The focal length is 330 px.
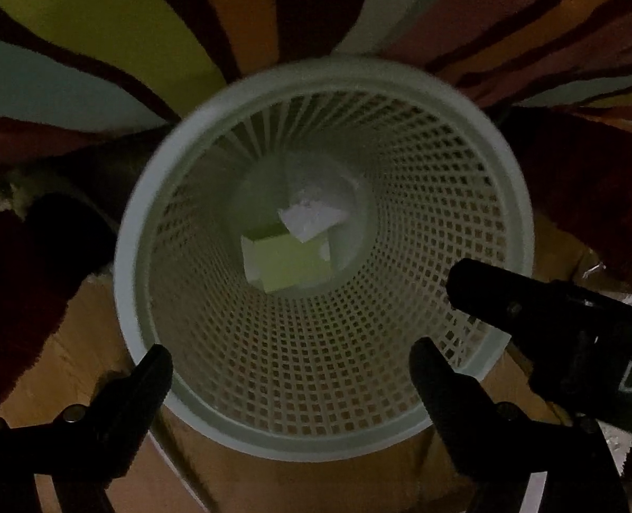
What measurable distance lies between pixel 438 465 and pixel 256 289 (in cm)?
64.5

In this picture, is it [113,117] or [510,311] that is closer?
[510,311]

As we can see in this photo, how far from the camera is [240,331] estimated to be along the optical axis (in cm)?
27.1

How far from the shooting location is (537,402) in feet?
2.012

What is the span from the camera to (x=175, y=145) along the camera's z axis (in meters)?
0.123

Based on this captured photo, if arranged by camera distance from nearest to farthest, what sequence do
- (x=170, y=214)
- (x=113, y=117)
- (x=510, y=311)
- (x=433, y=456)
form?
(x=510, y=311) → (x=113, y=117) → (x=170, y=214) → (x=433, y=456)

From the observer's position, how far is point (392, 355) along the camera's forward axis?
263 mm

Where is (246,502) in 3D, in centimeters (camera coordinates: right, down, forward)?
(-13.6, 52.1, 53.2)

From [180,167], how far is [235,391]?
160 mm

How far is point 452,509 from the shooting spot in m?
0.615

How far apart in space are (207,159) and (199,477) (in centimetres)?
60.1

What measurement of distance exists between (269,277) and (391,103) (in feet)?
0.680

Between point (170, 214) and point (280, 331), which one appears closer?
point (170, 214)

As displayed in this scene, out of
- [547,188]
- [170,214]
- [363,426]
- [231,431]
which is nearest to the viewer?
[170,214]

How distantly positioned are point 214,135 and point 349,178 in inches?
8.38

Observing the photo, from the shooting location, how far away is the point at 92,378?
1.275ft

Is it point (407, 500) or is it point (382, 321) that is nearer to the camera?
point (382, 321)

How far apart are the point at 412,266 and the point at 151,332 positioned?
0.752ft

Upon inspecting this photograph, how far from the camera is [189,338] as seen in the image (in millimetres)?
201

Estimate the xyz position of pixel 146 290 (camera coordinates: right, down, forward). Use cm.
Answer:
(-8.7, 1.7, 15.1)

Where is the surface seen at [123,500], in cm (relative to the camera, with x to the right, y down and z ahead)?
(-41.9, 55.2, 47.7)

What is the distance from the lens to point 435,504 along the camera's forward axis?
25.40 inches

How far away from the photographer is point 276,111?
0.156m
